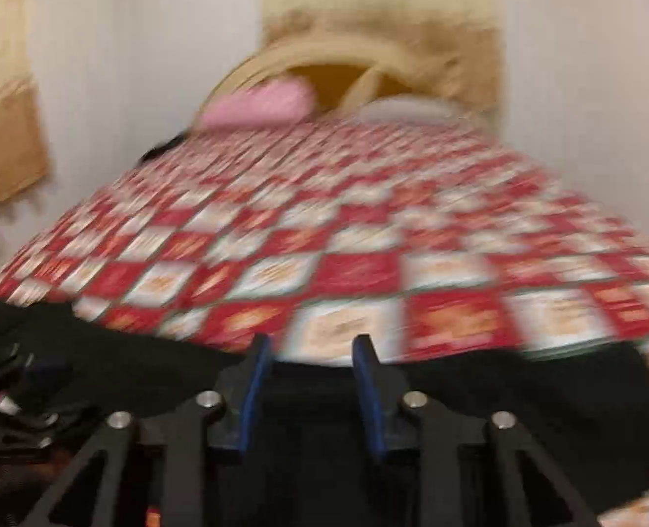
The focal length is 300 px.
What's the depth to pixel (x=285, y=393)?
Options: 0.17 meters | 0.36 meters
0.17 meters
What's the depth to pixel (x=79, y=176)?
Options: 1.95 meters | 0.96 meters | 1.37 meters
1.37 meters
What's the depth to pixel (x=223, y=35)?
Options: 1.47 meters | 0.76 meters | 0.39 meters
1.47 meters
